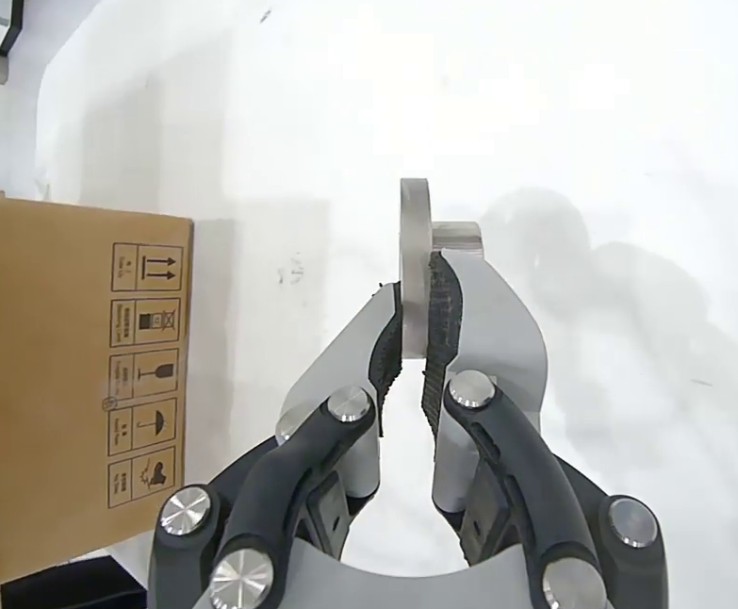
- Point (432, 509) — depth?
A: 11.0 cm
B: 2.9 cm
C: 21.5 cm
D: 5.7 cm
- C
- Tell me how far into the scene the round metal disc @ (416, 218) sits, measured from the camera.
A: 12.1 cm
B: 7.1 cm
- A
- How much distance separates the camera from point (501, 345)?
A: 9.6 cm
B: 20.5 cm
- A
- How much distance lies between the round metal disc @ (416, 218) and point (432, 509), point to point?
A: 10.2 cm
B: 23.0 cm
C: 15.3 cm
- C
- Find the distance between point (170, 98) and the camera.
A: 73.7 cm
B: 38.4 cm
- B
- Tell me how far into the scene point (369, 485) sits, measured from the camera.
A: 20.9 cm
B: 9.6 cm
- B
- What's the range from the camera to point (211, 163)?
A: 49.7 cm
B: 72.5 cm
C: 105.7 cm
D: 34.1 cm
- D
